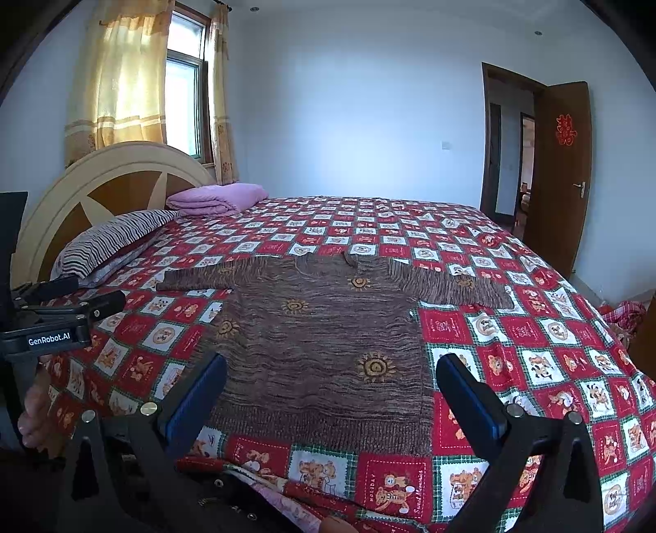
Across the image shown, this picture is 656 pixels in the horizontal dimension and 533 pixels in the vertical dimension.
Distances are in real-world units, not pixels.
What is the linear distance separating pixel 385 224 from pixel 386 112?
1707 millimetres

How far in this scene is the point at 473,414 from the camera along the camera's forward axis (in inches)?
2.95

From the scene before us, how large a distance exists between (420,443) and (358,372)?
13.6 centimetres

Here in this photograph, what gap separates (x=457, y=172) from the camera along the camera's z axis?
83.29 inches

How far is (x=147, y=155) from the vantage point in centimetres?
105.9

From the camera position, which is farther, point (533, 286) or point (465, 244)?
point (465, 244)

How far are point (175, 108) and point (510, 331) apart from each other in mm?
2290

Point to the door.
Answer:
[561,176]

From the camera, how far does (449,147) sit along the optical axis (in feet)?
6.631

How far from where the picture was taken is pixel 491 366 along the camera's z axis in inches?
13.08

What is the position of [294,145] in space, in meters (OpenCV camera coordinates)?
(-0.349, -1.350, 2.216)

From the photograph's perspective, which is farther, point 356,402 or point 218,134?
point 218,134

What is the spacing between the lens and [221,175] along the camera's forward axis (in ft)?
5.885

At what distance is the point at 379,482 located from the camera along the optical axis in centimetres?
22.0

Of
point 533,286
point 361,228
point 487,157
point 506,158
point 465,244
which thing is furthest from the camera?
point 506,158

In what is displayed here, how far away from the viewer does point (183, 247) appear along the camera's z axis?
33.47 inches

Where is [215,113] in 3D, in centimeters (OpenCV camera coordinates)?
(-91.8, -136.3, 154.9)

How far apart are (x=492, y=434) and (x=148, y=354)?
51.1cm
